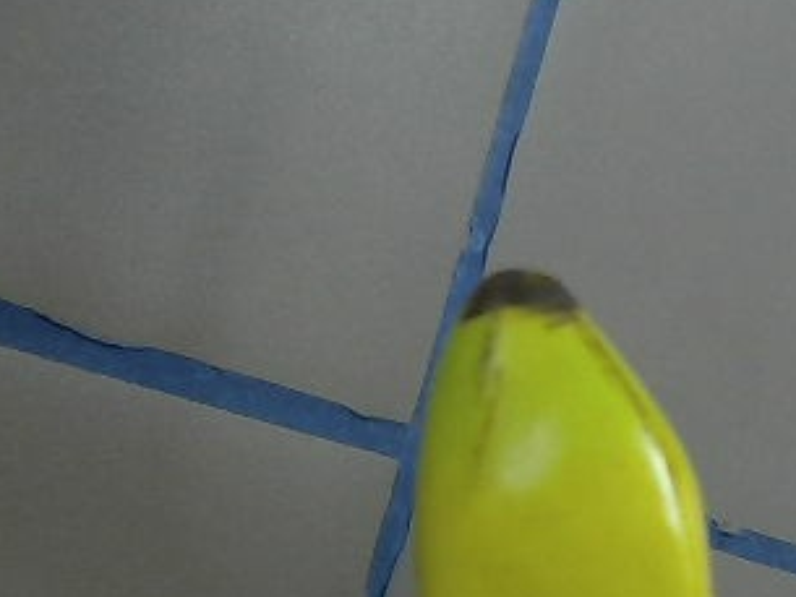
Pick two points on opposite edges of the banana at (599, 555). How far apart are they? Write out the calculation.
Real size ≈ 3.0 cm
Edges: (419, 567), (705, 549)
Size in pixels = sqrt((705 - 419)^2 + (567 - 549)^2) = 287 px
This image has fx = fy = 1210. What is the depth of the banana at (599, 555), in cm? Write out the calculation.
Depth = focal length * real size / size in pixels = 1210 * 3.0 / 287 = 12.6 cm
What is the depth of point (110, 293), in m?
0.293
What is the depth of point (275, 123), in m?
0.317
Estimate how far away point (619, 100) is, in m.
0.386
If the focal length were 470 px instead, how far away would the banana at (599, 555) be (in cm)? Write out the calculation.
Depth = focal length * real size / size in pixels = 470 * 3.0 / 287 = 4.9 cm
